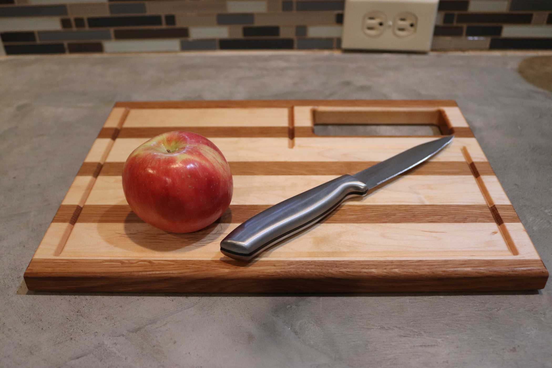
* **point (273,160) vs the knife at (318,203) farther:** Point (273,160)
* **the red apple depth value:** 52.7 cm
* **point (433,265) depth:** 53.4 cm
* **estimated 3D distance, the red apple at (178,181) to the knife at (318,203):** 11.3 cm
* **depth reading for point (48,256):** 54.8 cm
